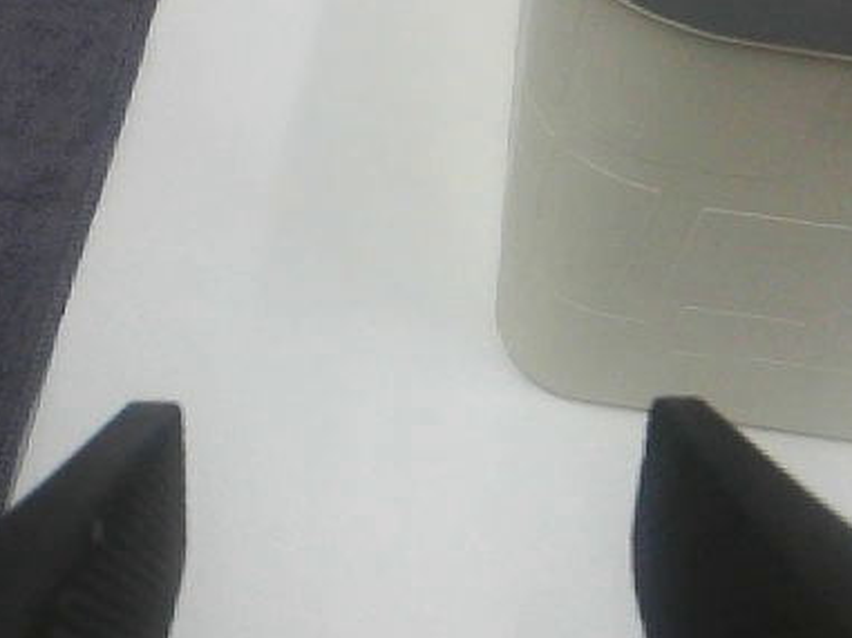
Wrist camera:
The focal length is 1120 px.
(1) Tell me the sideways offset of the beige bin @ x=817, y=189 relative to the end effector. Measure in millimeters. A rough figure will do.
Solution: Maybe 106mm right.
(2) how far ahead of the gripper tips is the beige bin along its axis
Measure in millimeters. A rough figure will do.
Solution: Still 161mm.
